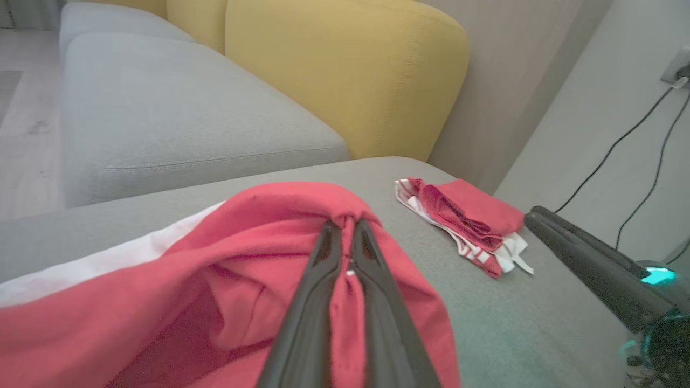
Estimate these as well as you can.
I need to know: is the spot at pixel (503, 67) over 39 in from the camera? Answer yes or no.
No.
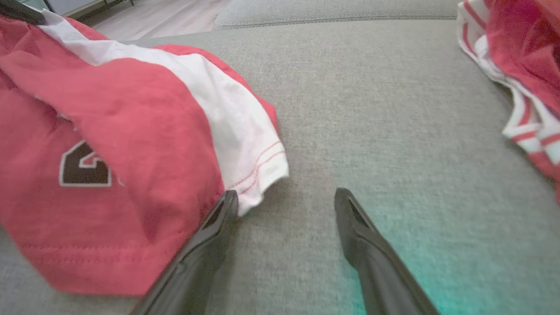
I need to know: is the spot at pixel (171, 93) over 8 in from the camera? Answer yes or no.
No.
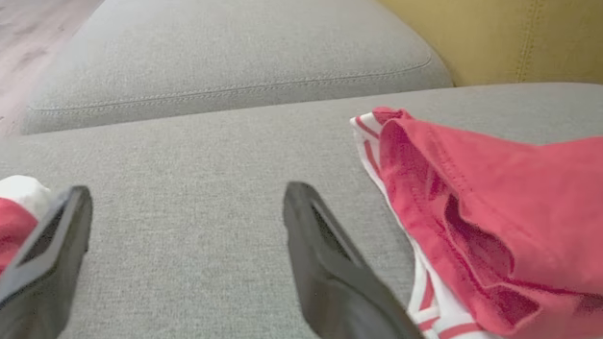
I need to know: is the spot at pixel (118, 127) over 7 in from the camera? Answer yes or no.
Yes.
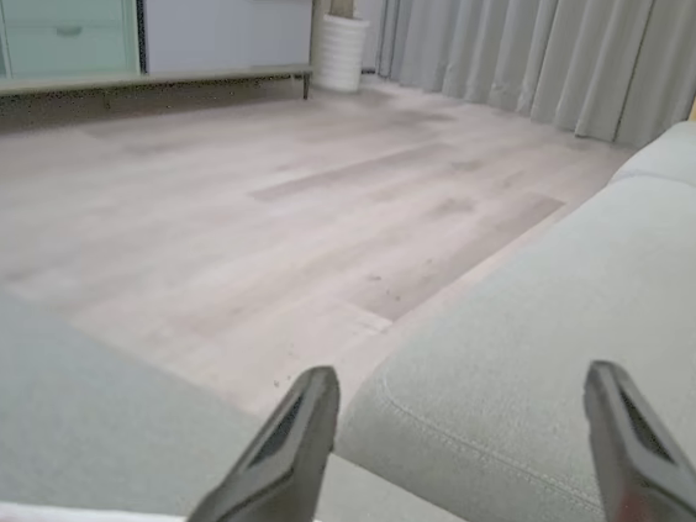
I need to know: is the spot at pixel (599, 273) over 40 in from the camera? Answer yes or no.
No.
